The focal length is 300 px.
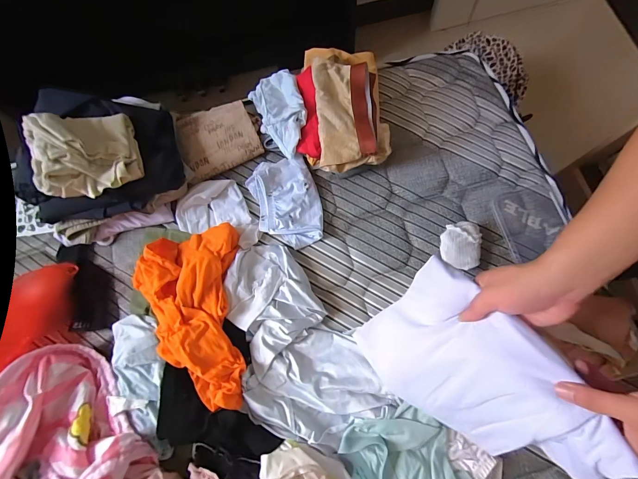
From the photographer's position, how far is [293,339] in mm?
525

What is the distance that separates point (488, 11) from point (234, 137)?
1692 mm

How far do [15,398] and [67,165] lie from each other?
36.9cm

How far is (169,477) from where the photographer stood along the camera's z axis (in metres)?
0.47

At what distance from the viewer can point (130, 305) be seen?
594 millimetres

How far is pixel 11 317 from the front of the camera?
0.52 metres

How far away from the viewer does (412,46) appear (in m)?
1.43

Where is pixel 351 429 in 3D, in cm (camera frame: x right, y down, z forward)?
(5.2, 30.7, 48.5)

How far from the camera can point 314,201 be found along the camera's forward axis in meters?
0.60

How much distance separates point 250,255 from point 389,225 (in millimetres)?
278

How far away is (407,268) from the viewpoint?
57.5 cm

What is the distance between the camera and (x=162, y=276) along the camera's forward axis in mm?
520

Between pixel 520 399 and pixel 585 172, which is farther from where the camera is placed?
pixel 585 172

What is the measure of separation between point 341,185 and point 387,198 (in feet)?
0.32

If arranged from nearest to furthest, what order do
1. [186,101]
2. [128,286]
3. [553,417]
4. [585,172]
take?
1. [553,417]
2. [128,286]
3. [585,172]
4. [186,101]

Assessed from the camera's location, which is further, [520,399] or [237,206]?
[237,206]

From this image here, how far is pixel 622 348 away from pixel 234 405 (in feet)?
2.03

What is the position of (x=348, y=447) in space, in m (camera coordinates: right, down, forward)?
(0.047, 0.327, 0.473)

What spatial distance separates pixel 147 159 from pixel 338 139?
14.14 inches

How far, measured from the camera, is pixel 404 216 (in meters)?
0.60

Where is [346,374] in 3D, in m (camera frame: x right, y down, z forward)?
(0.047, 0.229, 0.511)

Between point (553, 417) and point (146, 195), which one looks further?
point (146, 195)

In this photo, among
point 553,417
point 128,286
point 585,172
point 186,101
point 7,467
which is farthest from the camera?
point 186,101
